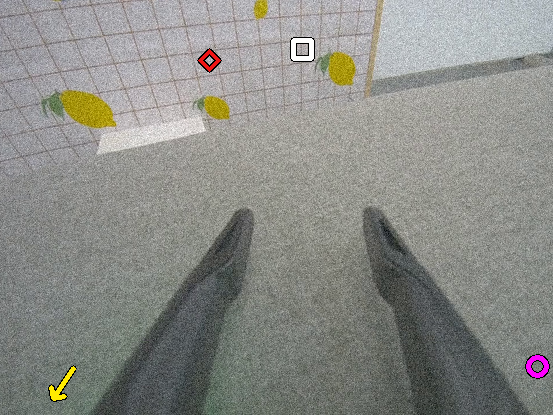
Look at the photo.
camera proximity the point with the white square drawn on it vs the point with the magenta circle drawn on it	The point with the magenta circle drawn on it.
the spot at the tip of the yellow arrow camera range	0.083 meters.
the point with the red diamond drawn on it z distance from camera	0.588 meters.
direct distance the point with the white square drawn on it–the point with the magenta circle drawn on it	0.690 meters.
